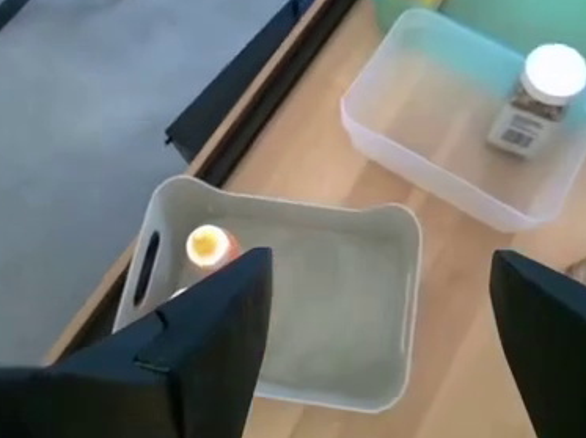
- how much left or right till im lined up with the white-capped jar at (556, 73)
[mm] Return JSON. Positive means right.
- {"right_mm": 149}
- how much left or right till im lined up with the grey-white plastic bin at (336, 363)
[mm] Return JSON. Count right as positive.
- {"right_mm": -8}
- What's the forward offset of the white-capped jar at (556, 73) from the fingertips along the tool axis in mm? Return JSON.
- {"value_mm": 272}
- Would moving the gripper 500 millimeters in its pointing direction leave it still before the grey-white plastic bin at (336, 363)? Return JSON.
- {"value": false}
